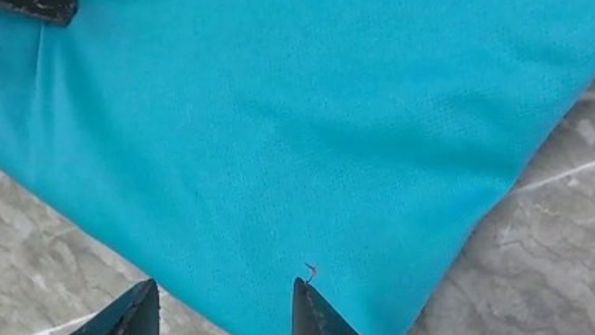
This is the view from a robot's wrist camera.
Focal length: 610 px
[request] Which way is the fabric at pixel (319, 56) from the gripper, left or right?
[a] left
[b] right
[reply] b
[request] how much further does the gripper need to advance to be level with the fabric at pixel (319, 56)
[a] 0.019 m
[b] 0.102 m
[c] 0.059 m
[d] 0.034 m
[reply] b
